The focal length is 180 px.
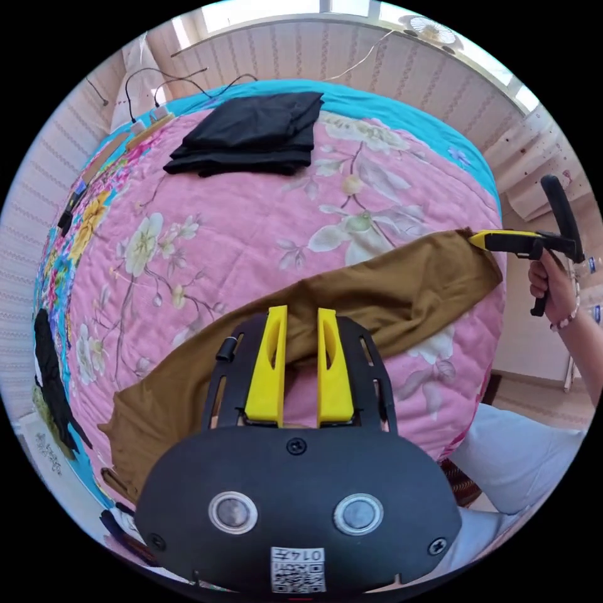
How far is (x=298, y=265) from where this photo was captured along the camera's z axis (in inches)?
7.36

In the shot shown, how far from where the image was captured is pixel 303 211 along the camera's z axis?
0.650ft

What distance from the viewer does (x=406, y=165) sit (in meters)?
0.202

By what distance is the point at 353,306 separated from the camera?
0.585 ft

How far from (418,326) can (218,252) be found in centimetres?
24.6

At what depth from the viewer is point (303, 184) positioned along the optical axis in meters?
0.205

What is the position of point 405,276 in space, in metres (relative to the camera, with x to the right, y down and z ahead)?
(0.115, -0.036, 0.179)

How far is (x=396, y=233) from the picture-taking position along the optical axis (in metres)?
0.187

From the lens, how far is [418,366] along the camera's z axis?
0.168 m

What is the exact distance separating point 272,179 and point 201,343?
0.231 m

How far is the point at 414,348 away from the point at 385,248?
0.388 ft

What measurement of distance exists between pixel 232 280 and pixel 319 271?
9.7cm

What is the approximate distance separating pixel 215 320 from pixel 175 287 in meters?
0.072

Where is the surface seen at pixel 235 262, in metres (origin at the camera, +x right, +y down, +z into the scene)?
(-0.077, -0.052, 0.189)

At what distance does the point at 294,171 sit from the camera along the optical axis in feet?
0.684

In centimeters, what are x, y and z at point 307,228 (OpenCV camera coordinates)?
(0.4, -9.3, 19.4)

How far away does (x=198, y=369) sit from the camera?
0.170m

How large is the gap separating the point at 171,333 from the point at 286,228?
0.617 feet
